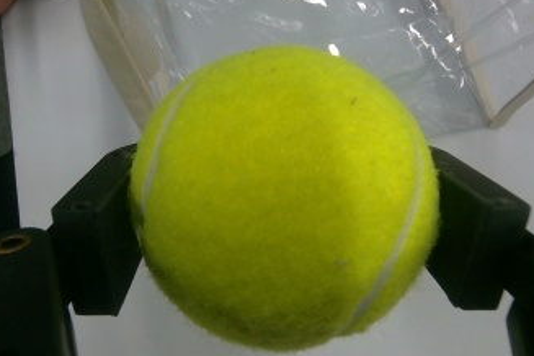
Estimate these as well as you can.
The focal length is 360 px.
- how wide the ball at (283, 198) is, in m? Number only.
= 0.069
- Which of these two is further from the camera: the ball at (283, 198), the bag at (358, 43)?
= bag
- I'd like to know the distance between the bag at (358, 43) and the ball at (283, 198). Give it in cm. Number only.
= 27.2
